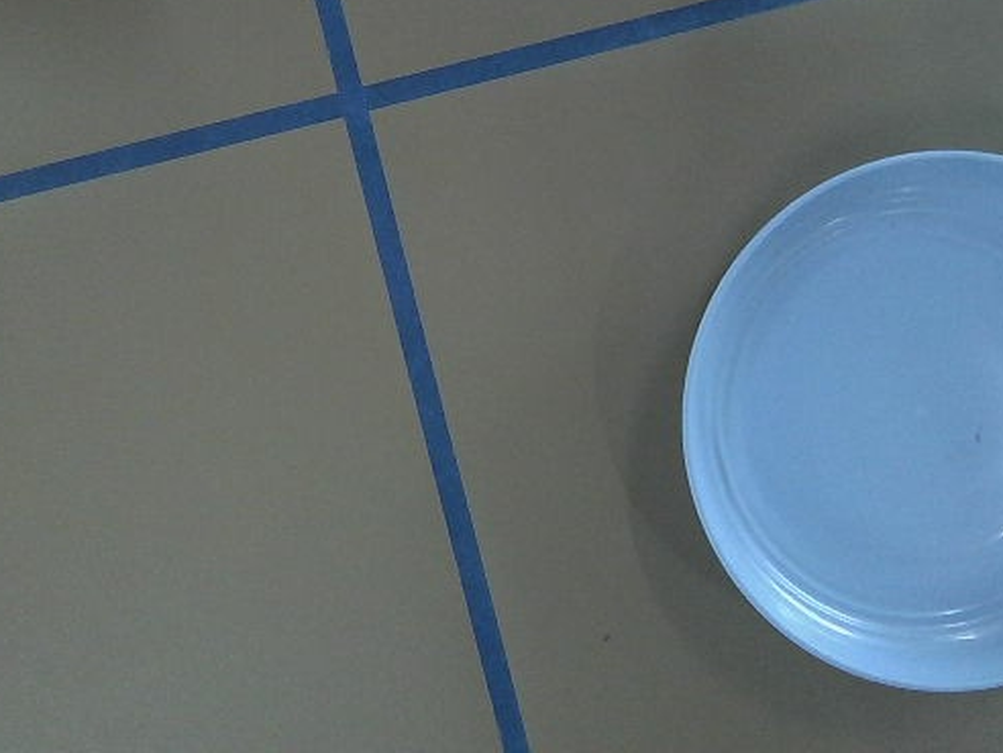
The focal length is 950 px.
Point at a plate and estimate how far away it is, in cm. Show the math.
Location: (898, 396)
Edge pixels: (898, 158), (898, 684)
Span in pixels = 684 - 158 = 526 px
True span ≈ 19.6 cm
Distance = focal length · true span / span in pixels = 950 · 19.6 / 526 = 35.4 cm
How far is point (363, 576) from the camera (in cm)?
36.7
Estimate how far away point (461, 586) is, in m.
0.368
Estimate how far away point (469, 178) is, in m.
0.368
